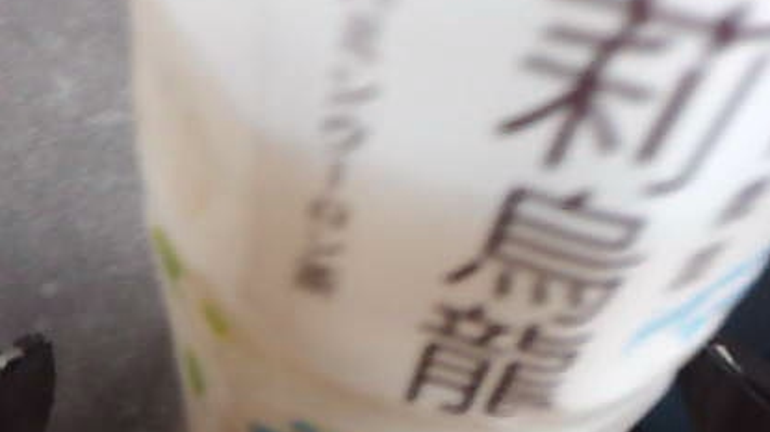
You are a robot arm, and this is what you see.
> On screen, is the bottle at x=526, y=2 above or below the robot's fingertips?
above
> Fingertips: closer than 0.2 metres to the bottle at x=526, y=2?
yes
